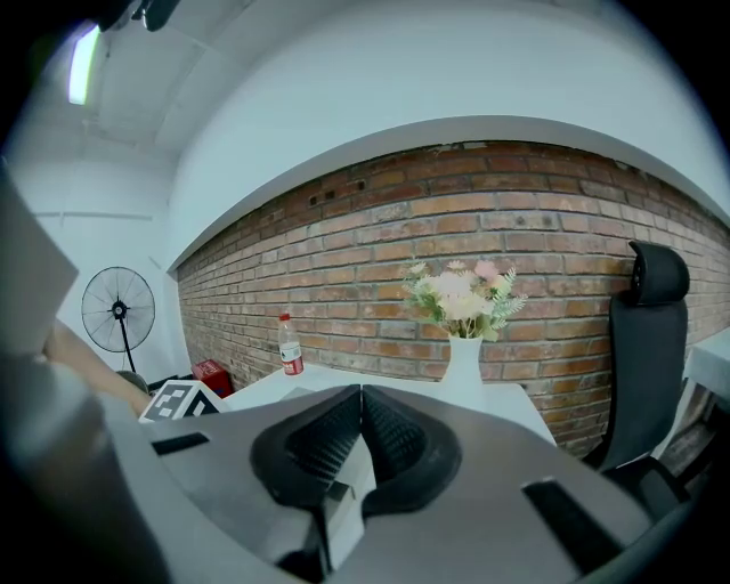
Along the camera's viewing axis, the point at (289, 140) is 42.1 cm out.
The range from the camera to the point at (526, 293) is 34.4 cm.
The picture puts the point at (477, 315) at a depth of 22.8 cm.
